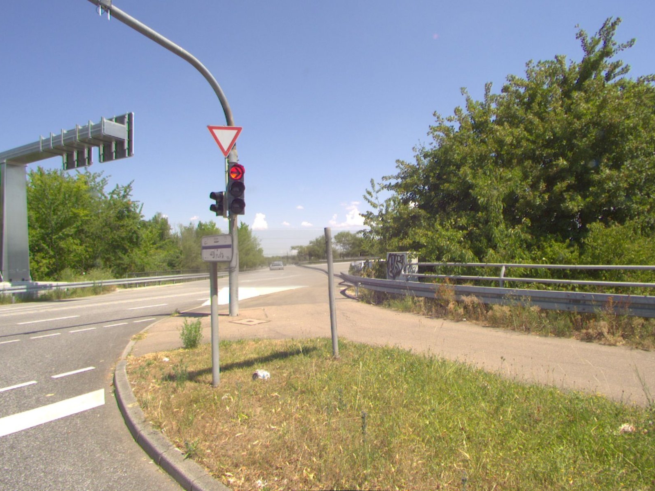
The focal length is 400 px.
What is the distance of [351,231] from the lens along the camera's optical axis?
63.1 feet

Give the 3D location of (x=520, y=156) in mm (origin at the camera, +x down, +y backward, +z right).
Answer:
(-2129, -9921, 4829)

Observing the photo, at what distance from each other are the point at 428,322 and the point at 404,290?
2.00 m

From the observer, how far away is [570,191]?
9.32 meters

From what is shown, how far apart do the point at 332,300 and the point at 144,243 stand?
3228 centimetres

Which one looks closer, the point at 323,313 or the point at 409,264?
the point at 323,313

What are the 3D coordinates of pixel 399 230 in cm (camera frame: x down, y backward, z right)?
(-43, -1173, 212)

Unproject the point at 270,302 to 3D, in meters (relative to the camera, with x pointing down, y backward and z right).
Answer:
(1.68, -12.27, -1.72)

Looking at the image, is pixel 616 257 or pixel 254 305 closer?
pixel 616 257

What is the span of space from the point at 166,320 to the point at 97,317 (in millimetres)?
2790

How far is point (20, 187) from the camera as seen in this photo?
23952mm

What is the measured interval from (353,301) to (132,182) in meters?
29.5

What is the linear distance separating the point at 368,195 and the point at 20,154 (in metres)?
19.3

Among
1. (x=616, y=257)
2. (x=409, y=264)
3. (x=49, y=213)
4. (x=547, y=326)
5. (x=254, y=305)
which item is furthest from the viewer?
(x=49, y=213)

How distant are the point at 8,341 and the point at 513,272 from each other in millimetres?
9732

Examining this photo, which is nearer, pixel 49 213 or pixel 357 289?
pixel 357 289

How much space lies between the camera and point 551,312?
6674 millimetres

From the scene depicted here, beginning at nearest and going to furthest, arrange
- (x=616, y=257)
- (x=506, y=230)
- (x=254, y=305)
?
(x=616, y=257), (x=506, y=230), (x=254, y=305)

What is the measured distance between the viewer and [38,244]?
2974cm

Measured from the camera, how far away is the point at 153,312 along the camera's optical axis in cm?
1159

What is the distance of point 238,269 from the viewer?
4418 millimetres

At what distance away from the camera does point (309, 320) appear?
27.6 ft

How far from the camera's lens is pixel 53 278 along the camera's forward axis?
27.3 m
